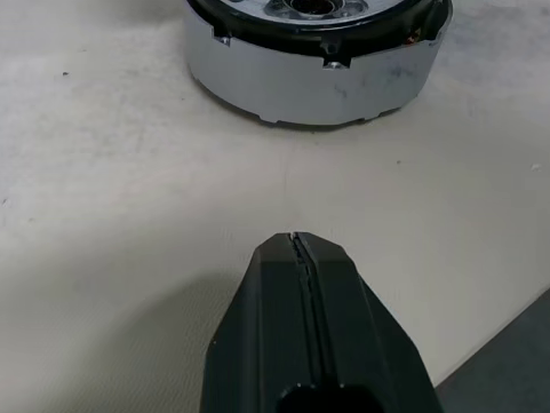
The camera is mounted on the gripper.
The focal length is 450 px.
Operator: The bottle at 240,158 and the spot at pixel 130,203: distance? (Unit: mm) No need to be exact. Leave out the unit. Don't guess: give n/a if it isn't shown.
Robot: n/a
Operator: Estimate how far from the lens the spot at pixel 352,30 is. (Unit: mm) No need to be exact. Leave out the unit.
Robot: 128
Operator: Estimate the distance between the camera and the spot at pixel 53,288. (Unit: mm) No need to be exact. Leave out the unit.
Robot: 108
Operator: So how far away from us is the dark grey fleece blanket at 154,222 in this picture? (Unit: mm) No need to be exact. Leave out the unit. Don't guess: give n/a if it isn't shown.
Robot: n/a
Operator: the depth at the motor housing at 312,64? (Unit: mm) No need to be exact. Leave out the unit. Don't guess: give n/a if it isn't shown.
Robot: 133
